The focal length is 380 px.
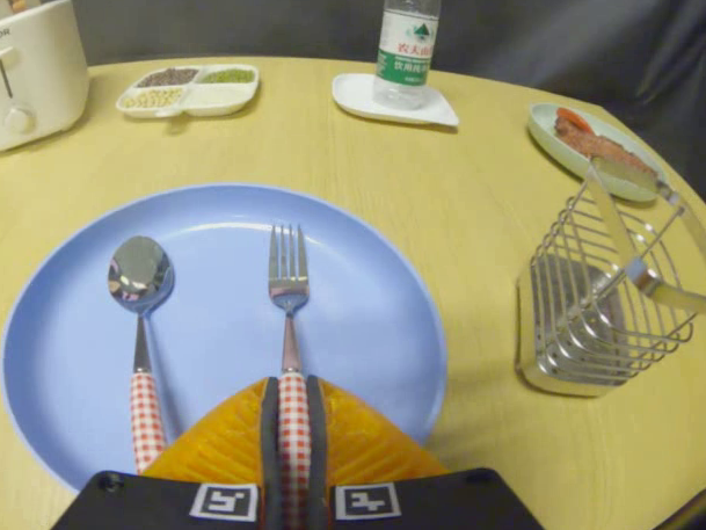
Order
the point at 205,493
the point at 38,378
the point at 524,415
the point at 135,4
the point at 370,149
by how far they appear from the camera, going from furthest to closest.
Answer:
the point at 135,4 → the point at 370,149 → the point at 524,415 → the point at 38,378 → the point at 205,493

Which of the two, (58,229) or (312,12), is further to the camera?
(312,12)

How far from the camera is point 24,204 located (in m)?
0.22

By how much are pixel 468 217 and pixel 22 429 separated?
320 mm

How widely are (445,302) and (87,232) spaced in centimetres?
21.6

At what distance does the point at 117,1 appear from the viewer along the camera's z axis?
1.410 ft

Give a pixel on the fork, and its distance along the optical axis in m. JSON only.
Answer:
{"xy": [288, 300], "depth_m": 0.192}

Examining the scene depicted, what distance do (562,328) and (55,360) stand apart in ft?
0.83

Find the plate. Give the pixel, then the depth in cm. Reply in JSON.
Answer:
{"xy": [359, 346], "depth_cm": 18.2}

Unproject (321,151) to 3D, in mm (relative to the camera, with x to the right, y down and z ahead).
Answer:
(-26, -117, 327)

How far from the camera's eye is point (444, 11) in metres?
0.52

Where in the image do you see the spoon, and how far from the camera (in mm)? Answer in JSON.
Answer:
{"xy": [142, 312], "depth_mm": 174}

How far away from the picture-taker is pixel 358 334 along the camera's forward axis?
187 millimetres

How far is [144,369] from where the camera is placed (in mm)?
139

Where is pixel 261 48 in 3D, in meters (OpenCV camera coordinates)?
(-0.153, -0.450, 0.568)

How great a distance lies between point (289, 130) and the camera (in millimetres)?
347

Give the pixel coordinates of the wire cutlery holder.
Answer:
(610, 300)

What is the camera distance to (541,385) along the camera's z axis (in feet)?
0.59

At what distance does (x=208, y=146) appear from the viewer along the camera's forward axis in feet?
1.01

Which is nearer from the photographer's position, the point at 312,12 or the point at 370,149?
the point at 370,149

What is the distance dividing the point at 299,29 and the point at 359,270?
0.59 meters
